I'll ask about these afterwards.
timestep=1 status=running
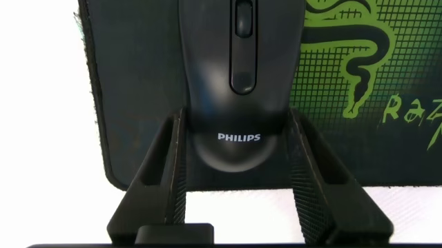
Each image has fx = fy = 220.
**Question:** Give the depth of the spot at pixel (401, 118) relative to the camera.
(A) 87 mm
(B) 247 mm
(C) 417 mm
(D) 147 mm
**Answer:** (D)

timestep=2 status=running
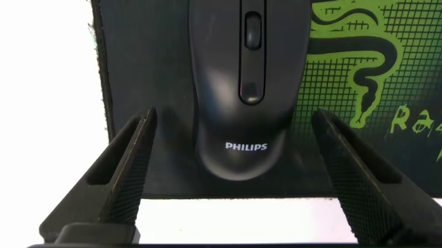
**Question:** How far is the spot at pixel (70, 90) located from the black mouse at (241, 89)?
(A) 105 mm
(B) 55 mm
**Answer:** (A)

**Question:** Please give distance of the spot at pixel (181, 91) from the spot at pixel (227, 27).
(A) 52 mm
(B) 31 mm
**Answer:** (A)

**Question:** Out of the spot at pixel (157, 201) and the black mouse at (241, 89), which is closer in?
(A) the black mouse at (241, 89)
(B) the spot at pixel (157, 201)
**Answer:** (A)

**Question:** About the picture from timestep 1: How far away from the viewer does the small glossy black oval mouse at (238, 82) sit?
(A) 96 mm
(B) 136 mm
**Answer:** (A)

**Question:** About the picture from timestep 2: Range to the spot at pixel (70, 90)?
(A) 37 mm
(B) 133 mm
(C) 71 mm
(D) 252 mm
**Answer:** (B)

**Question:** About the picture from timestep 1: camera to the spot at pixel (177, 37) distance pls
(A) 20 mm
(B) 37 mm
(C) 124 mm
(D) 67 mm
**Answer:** (C)

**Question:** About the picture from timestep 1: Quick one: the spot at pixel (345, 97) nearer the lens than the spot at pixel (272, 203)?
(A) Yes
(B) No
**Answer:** (A)

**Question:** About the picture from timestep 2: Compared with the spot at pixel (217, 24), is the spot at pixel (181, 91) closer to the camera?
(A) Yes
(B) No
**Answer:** (B)

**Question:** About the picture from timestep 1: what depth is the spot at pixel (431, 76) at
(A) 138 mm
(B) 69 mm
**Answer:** (A)

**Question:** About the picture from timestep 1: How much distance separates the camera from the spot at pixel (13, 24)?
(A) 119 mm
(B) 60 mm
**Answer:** (A)

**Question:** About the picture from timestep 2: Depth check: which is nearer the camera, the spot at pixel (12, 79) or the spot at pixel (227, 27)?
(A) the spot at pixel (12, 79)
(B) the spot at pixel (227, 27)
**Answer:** (B)

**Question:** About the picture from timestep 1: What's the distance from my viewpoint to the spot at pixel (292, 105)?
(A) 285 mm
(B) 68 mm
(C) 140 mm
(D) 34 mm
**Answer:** (C)

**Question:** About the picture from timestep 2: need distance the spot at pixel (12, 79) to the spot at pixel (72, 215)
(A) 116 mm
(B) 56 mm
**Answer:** (A)

